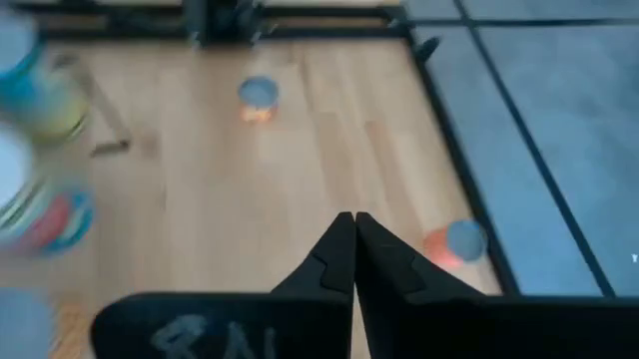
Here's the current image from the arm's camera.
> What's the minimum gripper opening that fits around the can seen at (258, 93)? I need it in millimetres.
Approximately 56 mm
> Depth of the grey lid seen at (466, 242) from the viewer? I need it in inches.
Approximately 18.3 in
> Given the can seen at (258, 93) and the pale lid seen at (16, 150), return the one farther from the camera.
The can
